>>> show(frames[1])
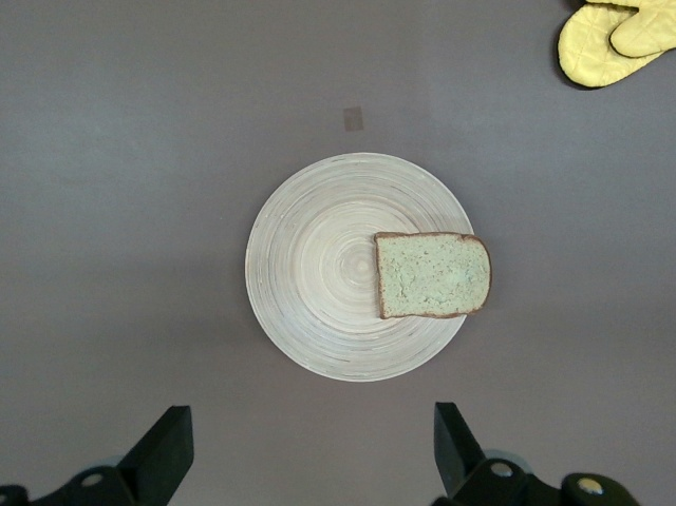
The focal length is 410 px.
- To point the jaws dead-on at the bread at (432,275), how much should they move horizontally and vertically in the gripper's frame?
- Right: 12.6 cm, then up: 0.8 cm
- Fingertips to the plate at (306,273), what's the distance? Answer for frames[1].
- 39.6 cm
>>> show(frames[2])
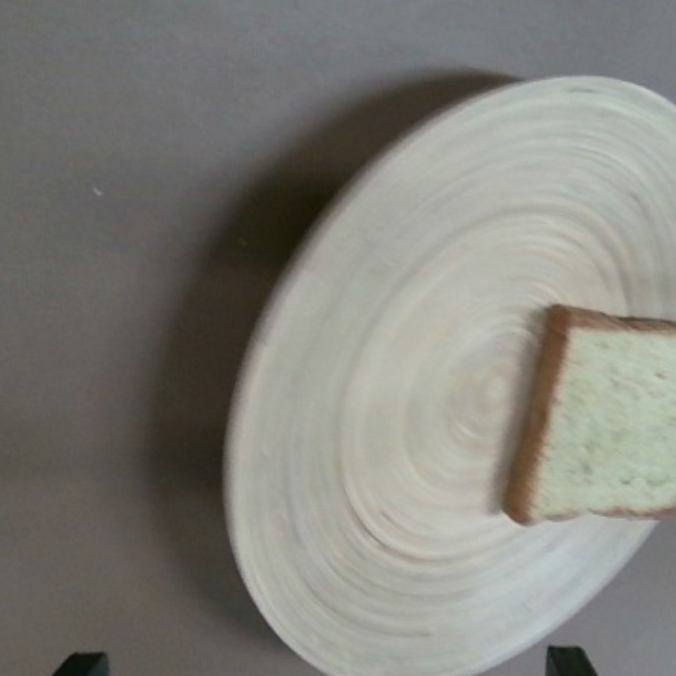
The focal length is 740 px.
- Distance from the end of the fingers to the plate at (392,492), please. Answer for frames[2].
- 19.0 cm
